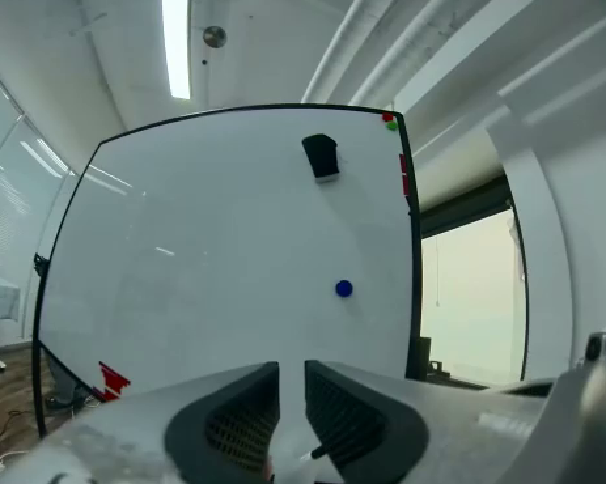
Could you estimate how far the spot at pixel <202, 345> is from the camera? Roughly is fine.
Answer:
That's 32 centimetres.
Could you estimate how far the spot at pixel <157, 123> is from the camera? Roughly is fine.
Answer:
That's 55 centimetres.
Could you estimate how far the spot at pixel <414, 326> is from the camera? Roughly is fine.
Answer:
That's 31 centimetres.
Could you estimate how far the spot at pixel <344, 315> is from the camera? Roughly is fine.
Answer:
That's 33 centimetres.
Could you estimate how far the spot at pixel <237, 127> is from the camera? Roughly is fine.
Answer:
That's 49 centimetres.
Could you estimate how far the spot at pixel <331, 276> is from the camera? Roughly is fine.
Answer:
That's 35 centimetres.
